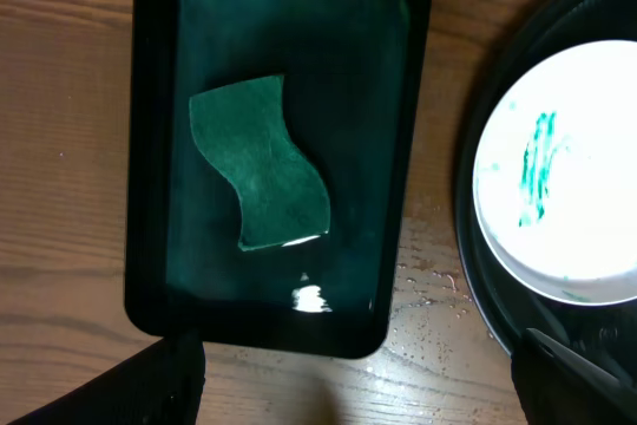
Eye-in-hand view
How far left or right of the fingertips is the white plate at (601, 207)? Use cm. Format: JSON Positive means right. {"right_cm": 18.5}
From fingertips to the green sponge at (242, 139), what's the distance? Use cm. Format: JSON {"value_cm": 20.5}
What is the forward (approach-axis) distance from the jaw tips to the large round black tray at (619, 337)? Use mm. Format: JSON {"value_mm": 160}
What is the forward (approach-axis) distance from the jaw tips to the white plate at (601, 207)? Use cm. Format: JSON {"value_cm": 19.2}
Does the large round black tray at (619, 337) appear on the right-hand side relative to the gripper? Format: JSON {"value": true}
